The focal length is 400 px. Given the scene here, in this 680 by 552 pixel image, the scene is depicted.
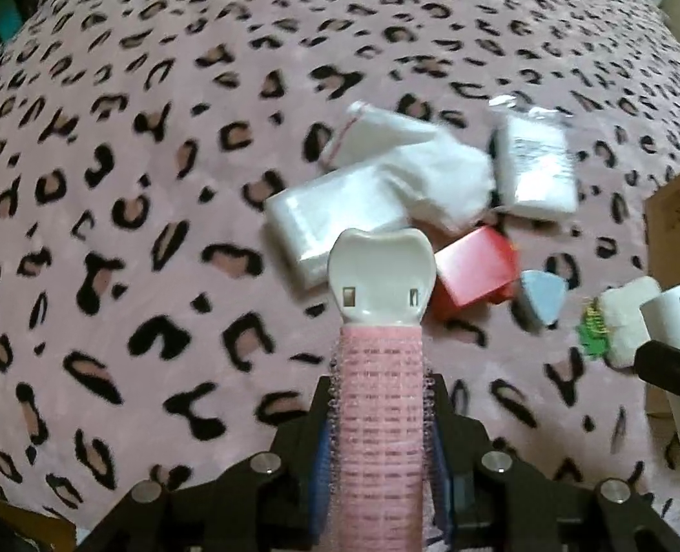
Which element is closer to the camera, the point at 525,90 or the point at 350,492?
the point at 350,492

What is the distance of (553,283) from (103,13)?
0.585 m

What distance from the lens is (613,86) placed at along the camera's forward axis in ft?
1.319

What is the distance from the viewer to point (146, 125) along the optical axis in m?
0.304

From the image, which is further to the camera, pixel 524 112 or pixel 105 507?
pixel 524 112

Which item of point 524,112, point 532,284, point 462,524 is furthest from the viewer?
point 524,112

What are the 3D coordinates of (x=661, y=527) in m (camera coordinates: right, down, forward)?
(0.059, 0.048, 0.045)

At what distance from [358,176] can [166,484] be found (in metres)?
0.238

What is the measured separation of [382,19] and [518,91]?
0.174 m

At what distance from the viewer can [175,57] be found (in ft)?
1.086

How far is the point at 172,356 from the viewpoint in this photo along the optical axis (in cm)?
23.9

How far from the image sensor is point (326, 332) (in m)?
0.261

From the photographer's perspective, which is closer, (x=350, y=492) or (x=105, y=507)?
(x=350, y=492)

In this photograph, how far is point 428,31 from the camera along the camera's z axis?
39.1 cm

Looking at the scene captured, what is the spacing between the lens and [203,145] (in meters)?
0.302

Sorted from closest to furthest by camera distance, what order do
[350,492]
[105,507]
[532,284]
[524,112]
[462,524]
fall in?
[462,524] < [350,492] < [105,507] < [532,284] < [524,112]

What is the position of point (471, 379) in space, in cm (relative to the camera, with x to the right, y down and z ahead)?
(8.9, 7.1, 25.5)

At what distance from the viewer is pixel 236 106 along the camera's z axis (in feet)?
1.037

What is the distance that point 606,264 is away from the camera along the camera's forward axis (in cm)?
30.2

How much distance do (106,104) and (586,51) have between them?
2.014 ft

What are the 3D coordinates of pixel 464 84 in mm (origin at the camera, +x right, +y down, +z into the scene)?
(119, -192, 349)

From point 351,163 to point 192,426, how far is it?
0.702ft

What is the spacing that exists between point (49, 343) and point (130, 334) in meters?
0.071
